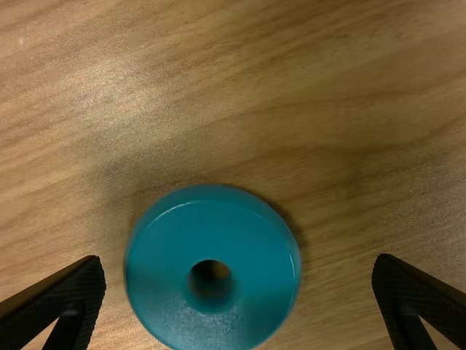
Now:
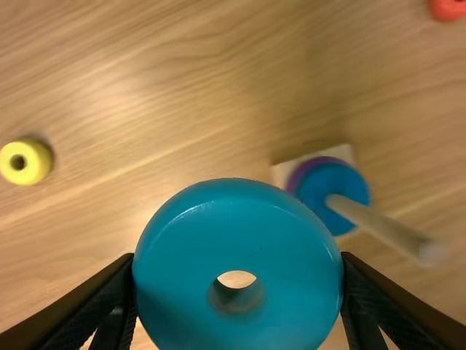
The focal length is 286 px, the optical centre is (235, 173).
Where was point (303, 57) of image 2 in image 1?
out of view
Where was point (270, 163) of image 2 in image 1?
out of view
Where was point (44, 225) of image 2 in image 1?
out of view
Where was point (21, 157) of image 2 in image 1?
out of view
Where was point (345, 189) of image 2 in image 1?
out of view
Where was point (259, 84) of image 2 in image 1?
out of view
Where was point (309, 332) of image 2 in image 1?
moved
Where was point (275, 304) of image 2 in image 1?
moved
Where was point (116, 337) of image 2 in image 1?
on the gripper
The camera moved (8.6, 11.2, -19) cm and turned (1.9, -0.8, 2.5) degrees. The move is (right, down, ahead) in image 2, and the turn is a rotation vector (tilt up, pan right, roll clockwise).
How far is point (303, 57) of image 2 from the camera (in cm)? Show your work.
In image 1: out of view, so can't triangulate
Depth by eye ≈ 29.5 cm
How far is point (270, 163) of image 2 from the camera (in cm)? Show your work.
In image 1: out of view, so can't triangulate
Depth by eye ≈ 30.7 cm
